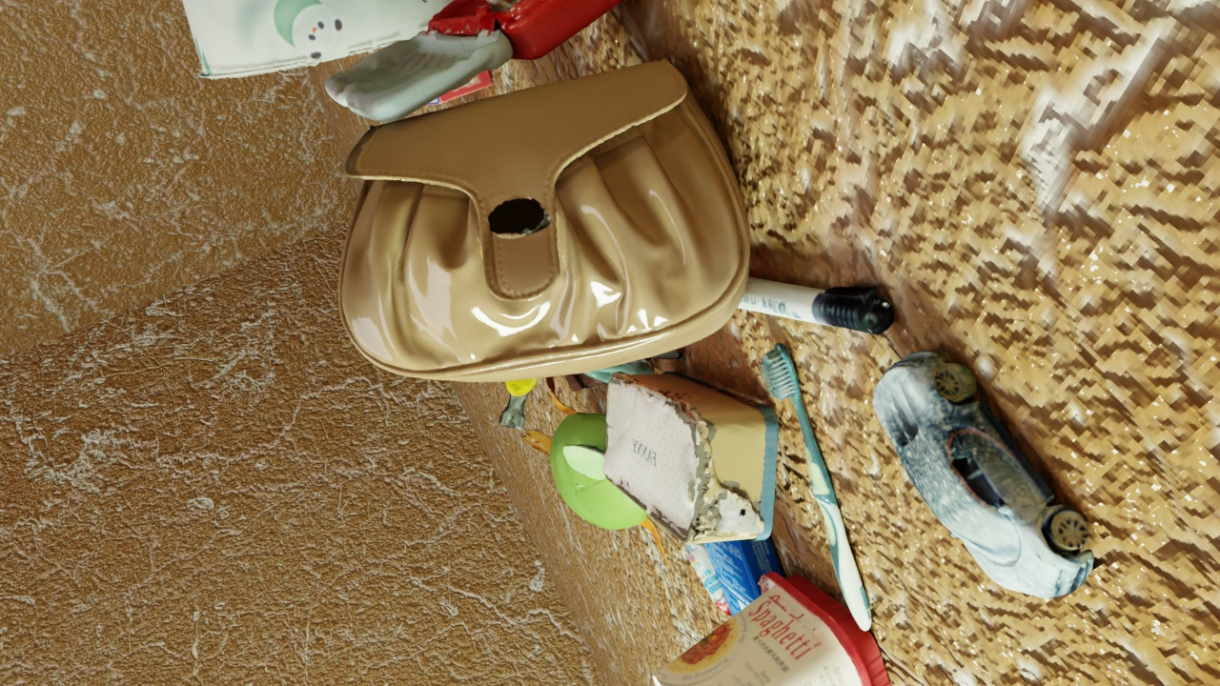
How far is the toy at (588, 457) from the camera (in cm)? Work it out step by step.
Opposite edges: (548, 378), (665, 558)
Real size ≈ 21.1 cm
Size in pixels = √((665 - 548)² + (558 - 378)²) = 215 px
Focal length ≈ 870 px
Depth = focal length × real size / size in pixels = 870 × 21.1 / 215 = 85.4 cm
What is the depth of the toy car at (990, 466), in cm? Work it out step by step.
Opposite edges: (893, 363), (1070, 593)
Real size ≈ 11.2 cm
Size in pixels = √((1070 - 893)² + (593 - 363)²) = 290 px
Depth = focal length × real size / size in pixels = 870 × 11.2 / 290 = 33.6 cm
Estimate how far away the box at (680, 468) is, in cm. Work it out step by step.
Opposite edges: (604, 458), (776, 458)
Real size ≈ 11.7 cm
Size in pixels = 776 - 604 = 172 px
Depth = focal length × real size / size in pixels = 870 × 11.7 / 172 = 59.2 cm
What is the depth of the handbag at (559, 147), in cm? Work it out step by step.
Opposite edges: (347, 237), (749, 237)
Real size ≈ 20.0 cm
Size in pixels = 749 - 347 = 402 px
Depth = focal length × real size / size in pixels = 870 × 20.0 / 402 = 43.3 cm
